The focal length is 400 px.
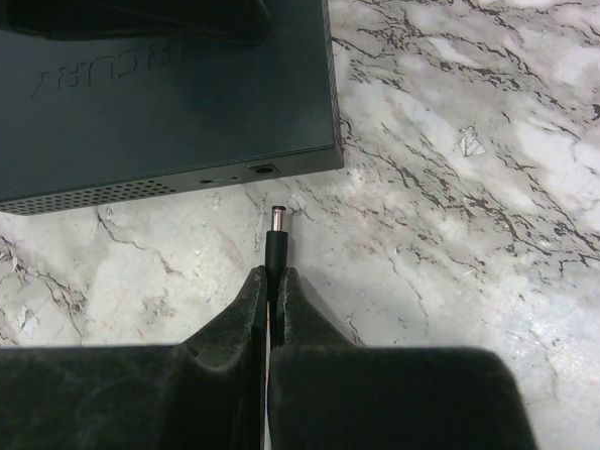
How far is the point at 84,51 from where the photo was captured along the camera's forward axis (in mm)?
164

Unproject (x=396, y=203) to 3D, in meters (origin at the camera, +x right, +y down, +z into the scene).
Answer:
(0.036, -0.008, 0.149)

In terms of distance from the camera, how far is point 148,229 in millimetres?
173

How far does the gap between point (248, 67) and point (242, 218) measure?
0.058 metres

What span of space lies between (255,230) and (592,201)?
0.394 ft

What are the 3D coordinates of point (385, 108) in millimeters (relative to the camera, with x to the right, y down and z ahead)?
(34, -46, 155)

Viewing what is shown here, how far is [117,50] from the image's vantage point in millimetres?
160

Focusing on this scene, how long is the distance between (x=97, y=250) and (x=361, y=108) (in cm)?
13.2

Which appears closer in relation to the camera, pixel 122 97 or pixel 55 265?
pixel 122 97

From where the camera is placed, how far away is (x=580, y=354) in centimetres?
12.7

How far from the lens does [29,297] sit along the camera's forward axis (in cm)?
18.3

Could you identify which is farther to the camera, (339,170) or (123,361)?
(339,170)

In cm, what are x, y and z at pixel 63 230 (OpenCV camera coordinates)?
(-11.2, 0.3, 18.4)

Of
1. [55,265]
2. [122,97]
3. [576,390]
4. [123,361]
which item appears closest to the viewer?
[123,361]

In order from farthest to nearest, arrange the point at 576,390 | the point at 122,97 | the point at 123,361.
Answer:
the point at 122,97 → the point at 576,390 → the point at 123,361

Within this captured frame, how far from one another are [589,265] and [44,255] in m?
0.224

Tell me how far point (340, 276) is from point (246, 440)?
9.0cm

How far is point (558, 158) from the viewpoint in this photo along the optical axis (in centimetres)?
13.8

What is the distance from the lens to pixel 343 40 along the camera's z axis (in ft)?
0.538

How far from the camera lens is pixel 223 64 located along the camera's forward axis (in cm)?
14.7

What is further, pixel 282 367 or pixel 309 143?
pixel 309 143

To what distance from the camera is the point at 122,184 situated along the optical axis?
152 millimetres

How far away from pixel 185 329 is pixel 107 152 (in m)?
0.077
